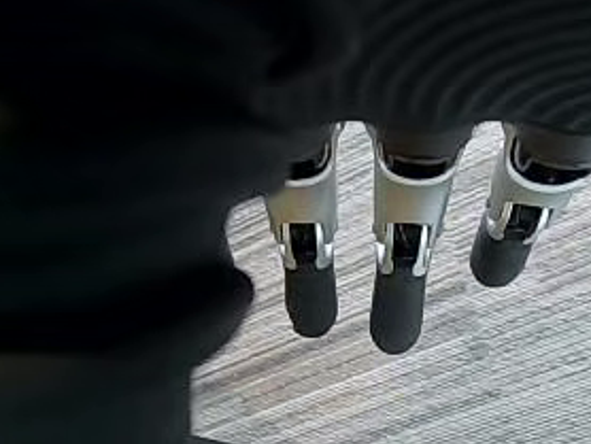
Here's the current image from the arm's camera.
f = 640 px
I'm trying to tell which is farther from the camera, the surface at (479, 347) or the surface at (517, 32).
the surface at (479, 347)
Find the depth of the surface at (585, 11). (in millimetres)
62 millimetres
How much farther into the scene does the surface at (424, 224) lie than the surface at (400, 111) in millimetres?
67 millimetres
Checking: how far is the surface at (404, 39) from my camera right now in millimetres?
63 millimetres
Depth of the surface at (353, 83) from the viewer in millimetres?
69 millimetres
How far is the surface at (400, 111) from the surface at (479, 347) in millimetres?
510 millimetres
